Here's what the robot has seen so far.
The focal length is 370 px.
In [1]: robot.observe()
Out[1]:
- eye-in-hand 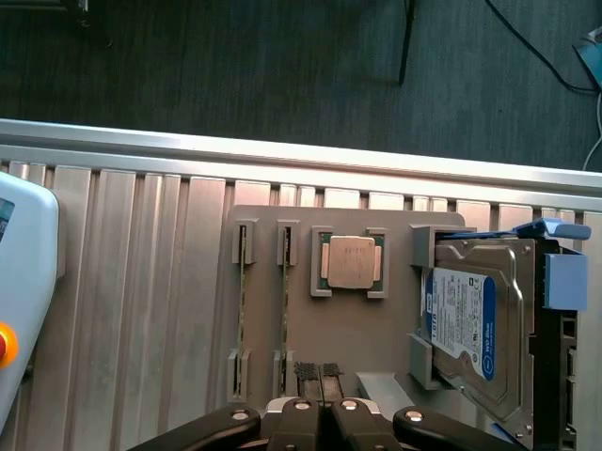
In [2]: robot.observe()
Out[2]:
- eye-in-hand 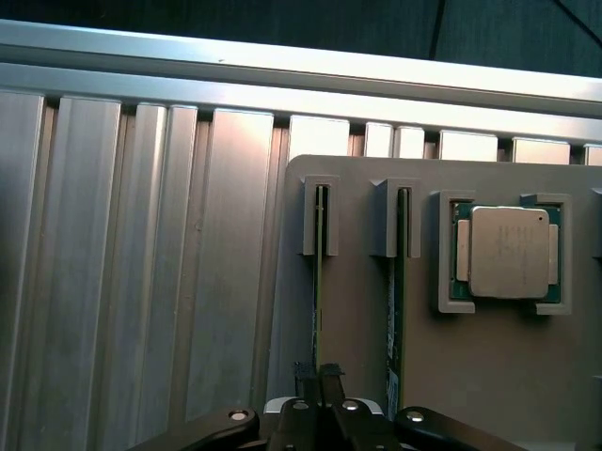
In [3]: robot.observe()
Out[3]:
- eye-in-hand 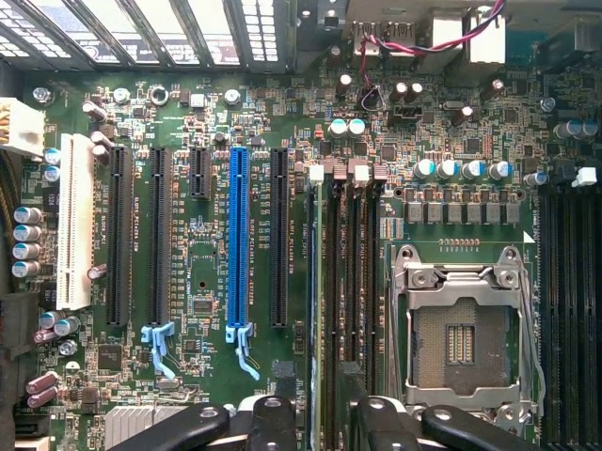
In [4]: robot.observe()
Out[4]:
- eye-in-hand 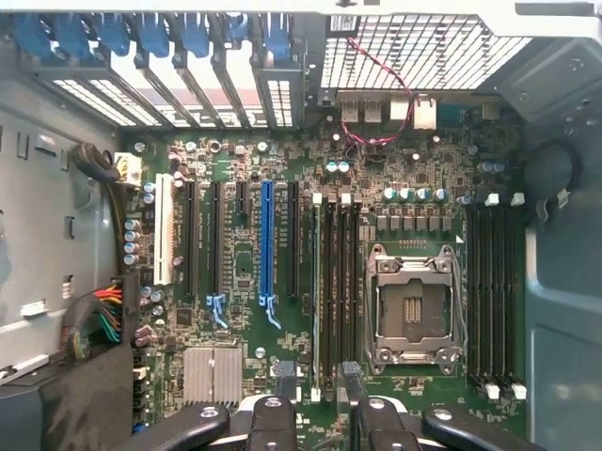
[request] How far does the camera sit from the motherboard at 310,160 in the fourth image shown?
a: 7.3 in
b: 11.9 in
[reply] b
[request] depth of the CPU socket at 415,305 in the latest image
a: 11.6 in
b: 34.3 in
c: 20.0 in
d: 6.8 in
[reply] a
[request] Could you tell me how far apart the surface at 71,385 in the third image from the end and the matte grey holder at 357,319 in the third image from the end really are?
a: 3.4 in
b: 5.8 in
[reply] b
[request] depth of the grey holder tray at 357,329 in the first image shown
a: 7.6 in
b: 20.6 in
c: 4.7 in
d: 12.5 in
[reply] d
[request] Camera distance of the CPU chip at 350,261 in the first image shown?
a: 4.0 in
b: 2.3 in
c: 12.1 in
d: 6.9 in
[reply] c
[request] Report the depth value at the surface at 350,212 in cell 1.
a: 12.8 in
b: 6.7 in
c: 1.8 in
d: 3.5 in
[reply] a
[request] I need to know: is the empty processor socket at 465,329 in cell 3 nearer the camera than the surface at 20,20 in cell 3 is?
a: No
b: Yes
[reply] a
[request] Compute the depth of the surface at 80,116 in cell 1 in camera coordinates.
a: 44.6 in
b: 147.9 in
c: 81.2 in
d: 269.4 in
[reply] a
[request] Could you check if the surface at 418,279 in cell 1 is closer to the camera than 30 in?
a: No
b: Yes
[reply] b
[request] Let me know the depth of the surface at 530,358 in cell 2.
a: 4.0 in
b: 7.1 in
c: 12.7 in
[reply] b
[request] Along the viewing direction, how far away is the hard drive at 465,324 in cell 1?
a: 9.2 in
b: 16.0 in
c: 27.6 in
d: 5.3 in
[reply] a
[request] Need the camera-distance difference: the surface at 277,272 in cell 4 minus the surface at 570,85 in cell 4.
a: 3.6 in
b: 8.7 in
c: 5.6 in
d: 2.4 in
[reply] a
